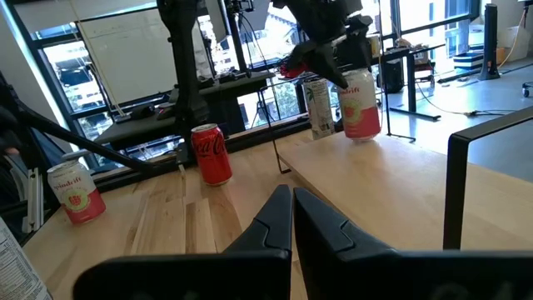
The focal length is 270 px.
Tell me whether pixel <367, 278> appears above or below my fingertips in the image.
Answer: Pixel <367, 278> appears below the fingertips in the image.
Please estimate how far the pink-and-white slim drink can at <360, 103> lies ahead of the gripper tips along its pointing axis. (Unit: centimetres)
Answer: Close to 38.3 centimetres.
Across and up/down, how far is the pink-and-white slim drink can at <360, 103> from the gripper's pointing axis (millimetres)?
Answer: It's 144 millimetres to the right and 36 millimetres down in the gripper's frame.
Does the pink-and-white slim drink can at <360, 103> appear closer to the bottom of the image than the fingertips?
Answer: No.
